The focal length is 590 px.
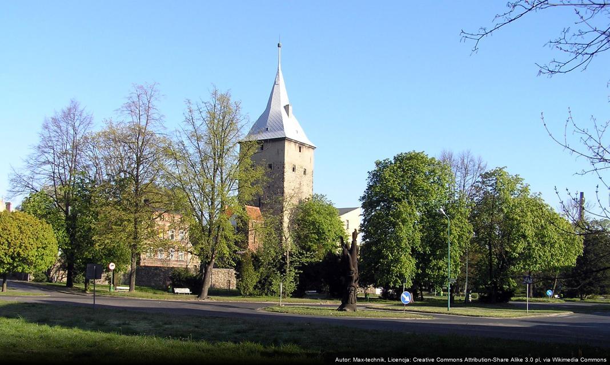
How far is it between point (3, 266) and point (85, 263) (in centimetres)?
832

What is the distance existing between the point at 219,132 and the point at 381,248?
1587 cm

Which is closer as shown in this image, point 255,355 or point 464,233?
point 255,355

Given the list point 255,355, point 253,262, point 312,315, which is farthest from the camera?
point 253,262

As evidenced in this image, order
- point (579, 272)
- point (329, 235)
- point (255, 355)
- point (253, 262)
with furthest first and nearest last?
point (329, 235), point (253, 262), point (255, 355), point (579, 272)

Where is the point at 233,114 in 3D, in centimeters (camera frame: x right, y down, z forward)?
(-551, -525, 4572)

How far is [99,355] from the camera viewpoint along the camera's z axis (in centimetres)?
1108

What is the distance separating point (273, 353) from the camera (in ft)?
37.7

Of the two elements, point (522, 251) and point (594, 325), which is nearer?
point (594, 325)

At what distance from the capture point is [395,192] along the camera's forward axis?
48562 millimetres

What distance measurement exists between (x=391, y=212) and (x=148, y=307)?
79.3 ft

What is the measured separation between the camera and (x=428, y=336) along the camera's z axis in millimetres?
15039

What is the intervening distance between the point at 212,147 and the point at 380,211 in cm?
1482

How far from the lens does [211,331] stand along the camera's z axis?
52.8ft

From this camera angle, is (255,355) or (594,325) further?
(594,325)

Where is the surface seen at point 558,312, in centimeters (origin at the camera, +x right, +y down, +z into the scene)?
(1678, 861, 3938)

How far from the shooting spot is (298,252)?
5647 centimetres

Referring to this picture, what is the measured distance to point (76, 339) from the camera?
1344 cm

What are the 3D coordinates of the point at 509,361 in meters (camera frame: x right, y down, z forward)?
(3.50, 3.06, 10.16)

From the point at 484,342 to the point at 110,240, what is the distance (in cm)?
3436

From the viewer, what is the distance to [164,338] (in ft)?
46.4

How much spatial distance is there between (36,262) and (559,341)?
37793mm

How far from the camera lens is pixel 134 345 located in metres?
12.4
